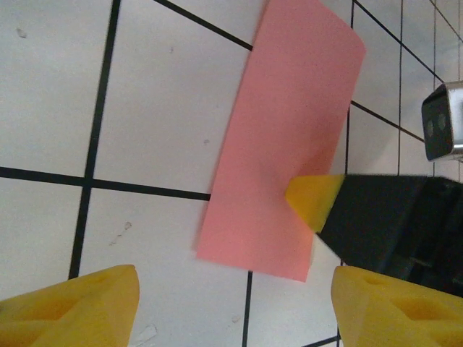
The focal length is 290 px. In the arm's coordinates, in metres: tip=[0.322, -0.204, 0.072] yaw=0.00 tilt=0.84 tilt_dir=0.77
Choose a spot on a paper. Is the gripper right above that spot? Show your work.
Paper: at (290, 112)
Spot straight below the gripper: (155, 251)
Offset right in the image ≈ 0.098 m
Offset up in the image ≈ 0.088 m
Image right, in the arm's axes = (cos(yaw), sin(yaw)) = (cos(0.00), sin(0.00)) = (1.000, 0.000)
Image up, in the arm's axes = (-sin(yaw), cos(yaw)) = (0.000, 1.000)
Move = offset right · image right + offset up · image up = 0.098 · (1.000, 0.000) + 0.088 · (0.000, 1.000) = (0.098, 0.088) m
Target = tip + move = (0.322, -0.204) + (0.098, 0.088) = (0.420, -0.116) m
Length of the move = √(0.098² + 0.088²) = 0.132 m
Lined up (within 0.02 m)? 0.132 ≥ 0.02, so no
